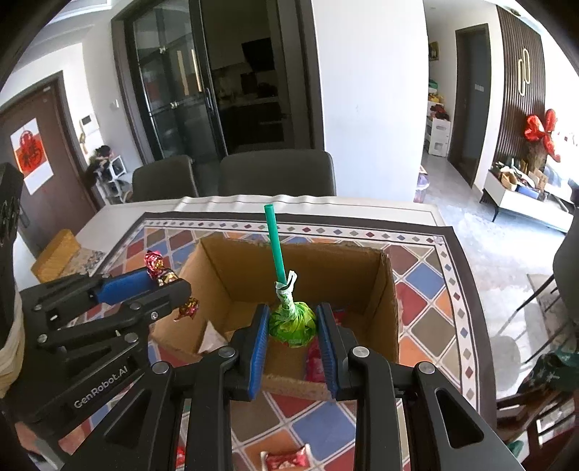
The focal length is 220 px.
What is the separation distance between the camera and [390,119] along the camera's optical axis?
3.257ft

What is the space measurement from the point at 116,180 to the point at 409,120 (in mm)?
2332

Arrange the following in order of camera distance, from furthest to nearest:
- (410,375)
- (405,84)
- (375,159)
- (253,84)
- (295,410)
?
1. (253,84)
2. (375,159)
3. (405,84)
4. (295,410)
5. (410,375)

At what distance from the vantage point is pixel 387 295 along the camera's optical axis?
0.209 meters

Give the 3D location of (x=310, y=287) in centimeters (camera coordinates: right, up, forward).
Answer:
(2.3, -5.1, 29.7)

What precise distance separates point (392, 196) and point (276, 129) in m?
2.290

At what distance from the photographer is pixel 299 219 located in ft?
1.772

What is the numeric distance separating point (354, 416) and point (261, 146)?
10.866ft

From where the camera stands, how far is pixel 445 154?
2554 millimetres

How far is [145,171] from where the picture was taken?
0.796 meters

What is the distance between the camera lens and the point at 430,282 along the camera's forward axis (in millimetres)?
359

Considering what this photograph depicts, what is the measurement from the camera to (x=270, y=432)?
0.719 feet

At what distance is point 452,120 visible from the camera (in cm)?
213.0

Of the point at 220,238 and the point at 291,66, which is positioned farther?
the point at 291,66

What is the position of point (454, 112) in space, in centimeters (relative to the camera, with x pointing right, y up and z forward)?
(222.4, 188.4, 202.1)

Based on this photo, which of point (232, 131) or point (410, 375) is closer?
point (410, 375)

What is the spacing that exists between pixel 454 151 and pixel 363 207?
312.1cm
